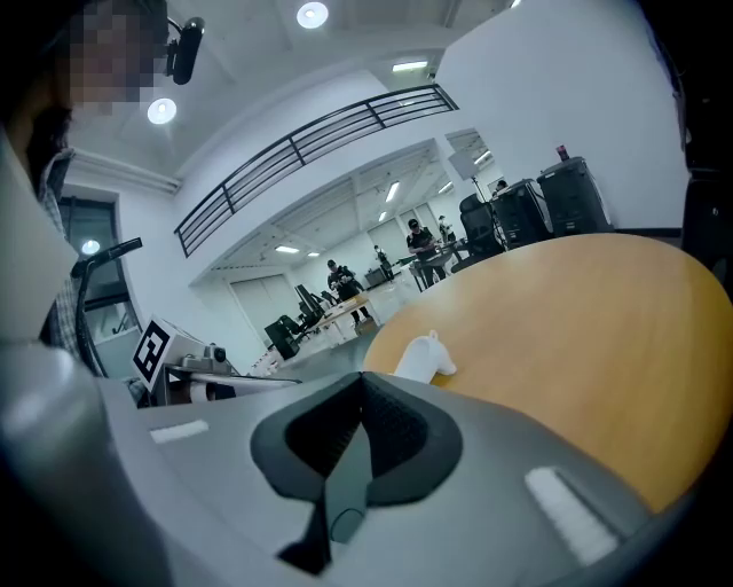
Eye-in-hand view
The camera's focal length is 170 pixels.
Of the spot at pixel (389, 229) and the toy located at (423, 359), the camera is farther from the spot at pixel (389, 229).
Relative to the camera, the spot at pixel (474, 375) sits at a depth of 0.25 m.
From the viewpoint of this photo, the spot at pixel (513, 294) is 0.38 m away.
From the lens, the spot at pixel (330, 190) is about 2.60 m away.
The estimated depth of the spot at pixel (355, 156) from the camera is 2.03 m.
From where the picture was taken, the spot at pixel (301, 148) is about 2.03 m away.
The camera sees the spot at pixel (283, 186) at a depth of 2.11 m.
